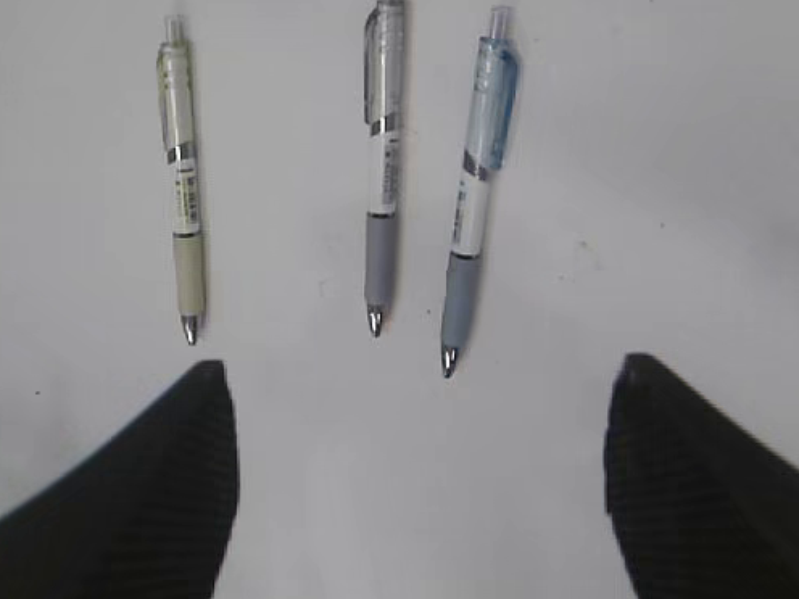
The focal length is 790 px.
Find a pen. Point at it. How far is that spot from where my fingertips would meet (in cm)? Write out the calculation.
Where the fingertips would meet: pixel (416, 379), depth: about 12.1 cm
Pen: pixel (496, 60), depth: about 29.0 cm
Ahead = object depth - fingertip depth = 29.0 - 12.1 = 16.9 cm
Right of the fingertips: about 2.8 cm
Down from the fingertips: about -8.2 cm
Distance = sqrt(ahead^2 + right^2 + down^2) = sqrt(16.9^2 + 2.8^2 + (-8.2)^2) = 19.0 cm
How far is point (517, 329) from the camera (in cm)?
32.1
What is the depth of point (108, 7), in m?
0.354
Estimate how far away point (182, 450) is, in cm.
9.5
